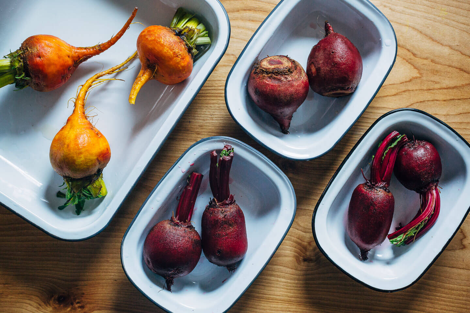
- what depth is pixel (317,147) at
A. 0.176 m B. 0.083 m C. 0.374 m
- C
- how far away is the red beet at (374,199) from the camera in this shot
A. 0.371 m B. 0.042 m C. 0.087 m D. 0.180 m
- A
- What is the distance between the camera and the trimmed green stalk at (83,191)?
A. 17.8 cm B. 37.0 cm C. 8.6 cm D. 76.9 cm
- B
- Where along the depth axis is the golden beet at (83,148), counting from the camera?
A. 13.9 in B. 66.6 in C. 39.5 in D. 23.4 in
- A
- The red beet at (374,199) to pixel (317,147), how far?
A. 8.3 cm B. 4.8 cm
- A
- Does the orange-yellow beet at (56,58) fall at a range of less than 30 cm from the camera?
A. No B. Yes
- A
